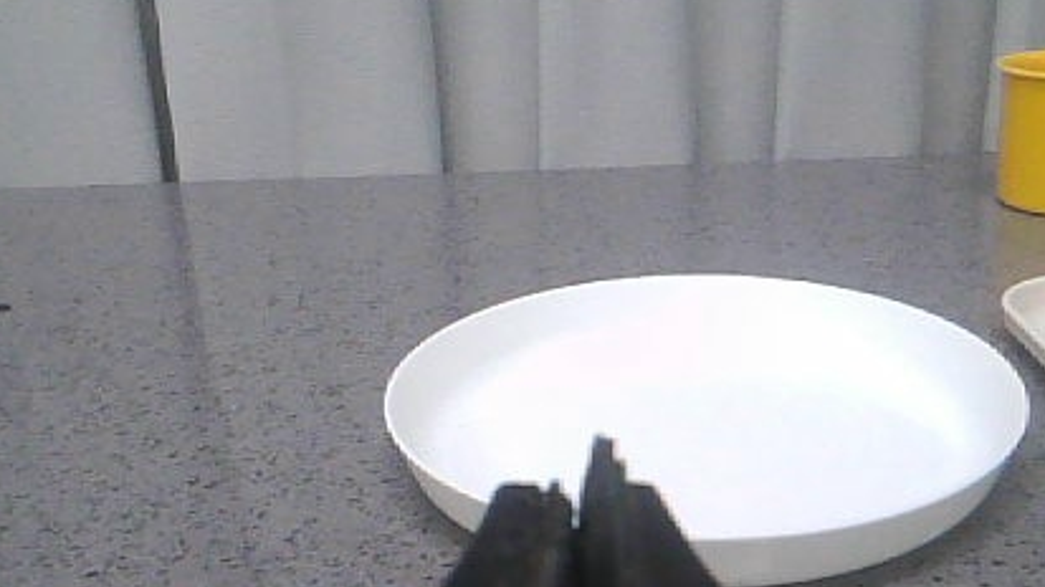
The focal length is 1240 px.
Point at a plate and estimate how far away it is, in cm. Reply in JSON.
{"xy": [707, 413], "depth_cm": 39.4}
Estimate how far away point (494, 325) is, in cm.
42.9
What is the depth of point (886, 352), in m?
0.412
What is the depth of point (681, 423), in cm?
38.7
